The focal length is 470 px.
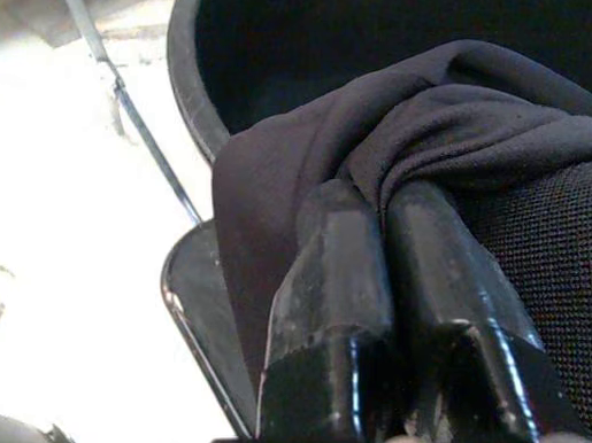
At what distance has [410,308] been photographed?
0.061m

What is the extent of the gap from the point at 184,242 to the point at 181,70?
29.0cm

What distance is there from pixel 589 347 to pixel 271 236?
73 mm

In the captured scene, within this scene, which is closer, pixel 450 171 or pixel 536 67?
pixel 450 171

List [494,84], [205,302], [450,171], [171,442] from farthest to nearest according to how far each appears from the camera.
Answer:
1. [171,442]
2. [205,302]
3. [494,84]
4. [450,171]

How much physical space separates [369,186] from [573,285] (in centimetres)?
4.0

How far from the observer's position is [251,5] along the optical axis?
0.876 ft

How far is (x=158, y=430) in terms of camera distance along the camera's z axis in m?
0.707

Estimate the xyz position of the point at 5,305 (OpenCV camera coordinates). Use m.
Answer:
(-0.513, 0.150, 0.846)

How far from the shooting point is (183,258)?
46.2cm

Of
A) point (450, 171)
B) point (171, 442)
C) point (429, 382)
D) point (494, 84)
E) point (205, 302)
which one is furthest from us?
point (171, 442)

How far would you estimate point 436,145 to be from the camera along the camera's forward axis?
3.56 inches

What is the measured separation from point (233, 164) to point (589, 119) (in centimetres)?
8.9

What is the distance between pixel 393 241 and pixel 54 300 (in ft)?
2.961

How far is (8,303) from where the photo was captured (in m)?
0.849

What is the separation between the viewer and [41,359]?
78.4 centimetres

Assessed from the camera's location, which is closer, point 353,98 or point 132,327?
point 353,98

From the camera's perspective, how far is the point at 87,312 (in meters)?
0.826

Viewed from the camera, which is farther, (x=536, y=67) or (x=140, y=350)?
(x=140, y=350)

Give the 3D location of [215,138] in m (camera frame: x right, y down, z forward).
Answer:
(-0.030, -0.031, 0.176)

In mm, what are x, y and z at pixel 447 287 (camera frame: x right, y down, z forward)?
(20, 9, 60)

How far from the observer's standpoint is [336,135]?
10.5 cm
